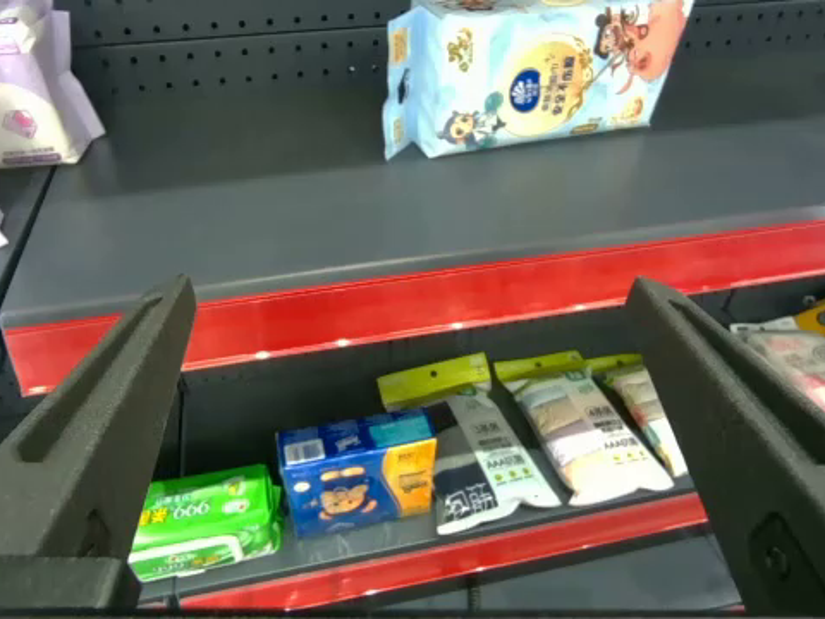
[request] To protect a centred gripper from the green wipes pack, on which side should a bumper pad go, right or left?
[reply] Left.
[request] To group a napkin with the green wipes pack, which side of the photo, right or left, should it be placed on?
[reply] Left.
